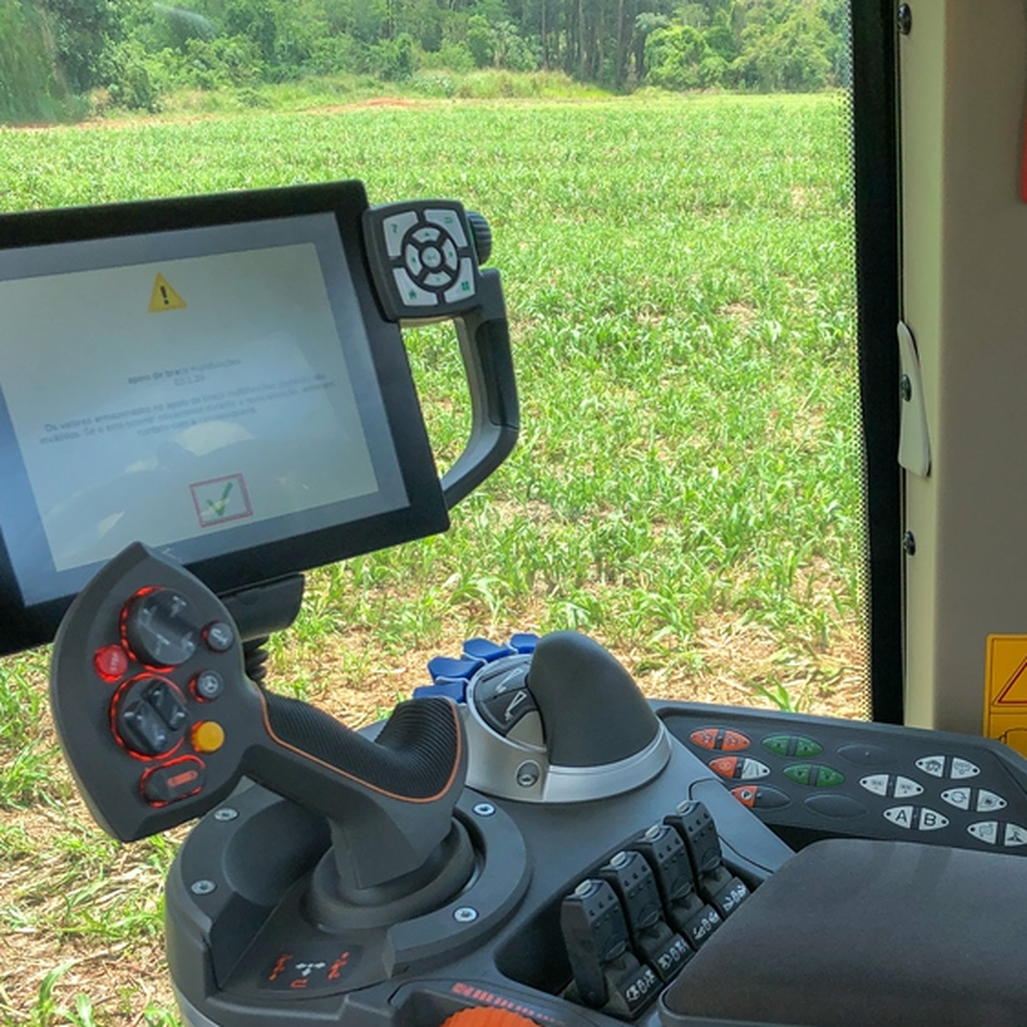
For this photo, is the touchscreen display monitor or pixel column 510, row 695 closer to the camera?
The touchscreen display monitor.
Give me the depth of the black joystick @ column 231, row 731.
Approximately 82.9 centimetres.
Guess how far pixel column 640, row 795 is from the lens.
Approximately 106.9 centimetres.
Next, the distance between the touchscreen display monitor @ column 145, row 393 and pixel column 33, row 790.
Approximately 38.4 centimetres.
Please give distance of pixel column 640, row 795 from the black joystick @ column 231, row 731.
Approximately 30.1 centimetres.
Give an estimate of the distance between pixel column 137, row 150 and pixel column 510, row 695.
Approximately 37.7 centimetres.
